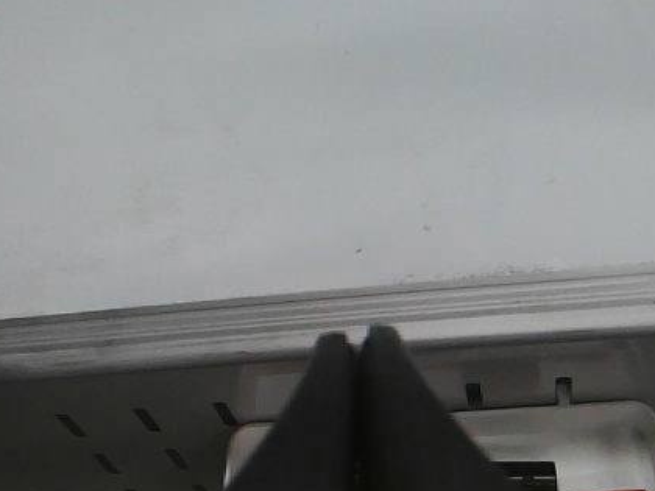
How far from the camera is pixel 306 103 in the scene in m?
0.24

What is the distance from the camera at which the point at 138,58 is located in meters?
0.25

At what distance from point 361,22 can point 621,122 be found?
3.39 inches

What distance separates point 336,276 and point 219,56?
0.268 feet

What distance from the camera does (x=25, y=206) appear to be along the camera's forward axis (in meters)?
0.26

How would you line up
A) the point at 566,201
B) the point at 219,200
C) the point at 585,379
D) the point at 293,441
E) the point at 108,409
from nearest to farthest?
the point at 293,441, the point at 566,201, the point at 219,200, the point at 585,379, the point at 108,409

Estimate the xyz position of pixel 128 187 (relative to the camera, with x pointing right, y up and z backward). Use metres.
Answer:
(-0.066, 0.019, -0.255)

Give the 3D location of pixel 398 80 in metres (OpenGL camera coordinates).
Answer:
(0.022, 0.052, -0.238)

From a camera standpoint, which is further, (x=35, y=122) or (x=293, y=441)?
(x=35, y=122)

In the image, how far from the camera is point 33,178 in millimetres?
260

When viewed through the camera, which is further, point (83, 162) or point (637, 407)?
point (637, 407)

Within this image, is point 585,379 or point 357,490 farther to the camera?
point 585,379

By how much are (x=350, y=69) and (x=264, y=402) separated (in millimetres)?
190

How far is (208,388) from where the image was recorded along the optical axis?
14.23 inches

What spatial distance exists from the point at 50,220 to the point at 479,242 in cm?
14.1

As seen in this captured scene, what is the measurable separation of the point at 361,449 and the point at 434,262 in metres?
0.14

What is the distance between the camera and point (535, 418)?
367mm

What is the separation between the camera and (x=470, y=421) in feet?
1.23

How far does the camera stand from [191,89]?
25.1 centimetres

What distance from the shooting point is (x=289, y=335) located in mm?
243

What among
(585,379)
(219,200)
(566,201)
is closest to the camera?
(566,201)

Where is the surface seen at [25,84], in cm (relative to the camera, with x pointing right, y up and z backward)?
(-10.2, 5.4, -26.0)
